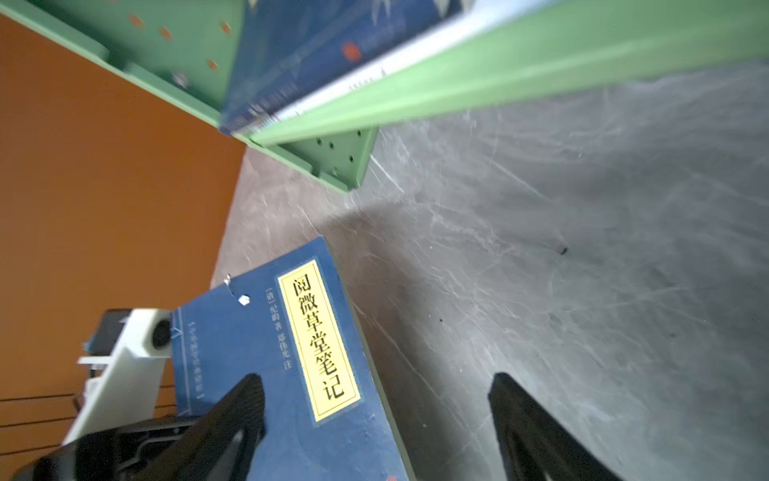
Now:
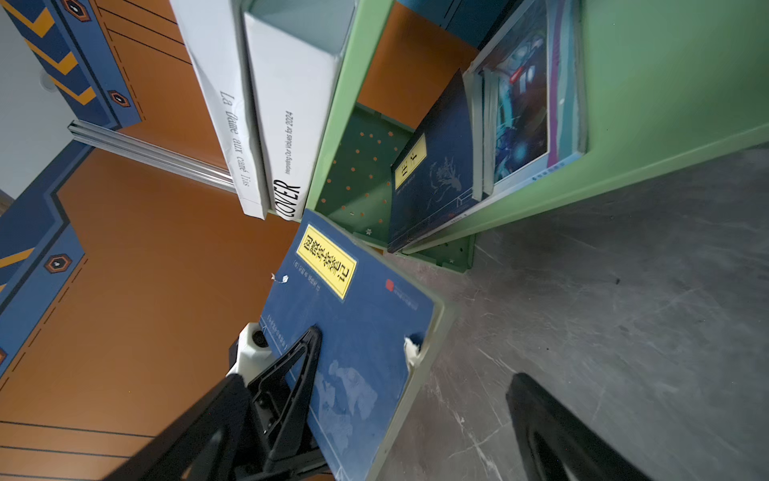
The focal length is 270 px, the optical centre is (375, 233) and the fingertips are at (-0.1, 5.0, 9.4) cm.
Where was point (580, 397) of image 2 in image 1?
[471, 393]
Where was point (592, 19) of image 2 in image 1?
out of view
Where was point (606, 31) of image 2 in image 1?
out of view
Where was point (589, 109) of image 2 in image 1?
out of view
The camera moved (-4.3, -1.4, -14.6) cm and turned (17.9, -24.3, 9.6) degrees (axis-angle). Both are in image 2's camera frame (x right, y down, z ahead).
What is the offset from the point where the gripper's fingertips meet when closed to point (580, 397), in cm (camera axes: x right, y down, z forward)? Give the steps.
In image 1: (471, 393)
Lens distortion: small
Corrected for the turn = (471, 393) rotated by (-17.9, 24.3, -9.6) degrees = (781, 606)
Disparity in y = 606 - 397 = 209 px
Pixels from centre = 606 - 233 = 373 px
Depth = (focal length * move down - pixels from centre * move ahead) / disparity = (270 * (-1.4) - 373 * (-14.6)) / 209 = (-378 - (-5445.8)) / 209 = 5067.8 / 209 = 24.2 cm
Right of the camera: about 18.5 cm
Down from the camera: about 13.7 cm
Offset = (right, down, depth) - fingertips = (18.5, 13.7, 24.2) - (-0.1, 5.0, 9.4) = (18.6, 8.7, 14.8) cm
Between the fingers? no
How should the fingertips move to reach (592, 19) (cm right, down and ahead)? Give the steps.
In image 1: out of view, so can't triangulate
Depth: about 18.7 cm
Right of the camera: about 15.1 cm
Down from the camera: about -13.9 cm
Offset = (right, down, depth) - fingertips = (15.1, -13.9, 18.7) - (-0.1, 5.0, 9.4) = (15.2, -18.9, 9.3) cm
Between the fingers? no
